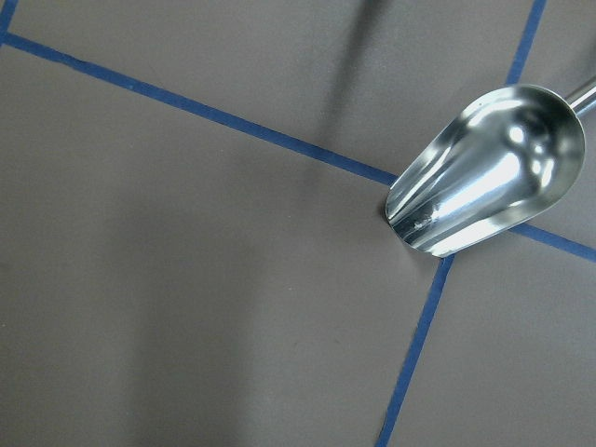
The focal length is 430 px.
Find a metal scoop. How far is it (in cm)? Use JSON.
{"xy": [507, 157], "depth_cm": 32.7}
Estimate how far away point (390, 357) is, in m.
0.348
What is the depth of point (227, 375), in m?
0.345
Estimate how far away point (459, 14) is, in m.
0.352
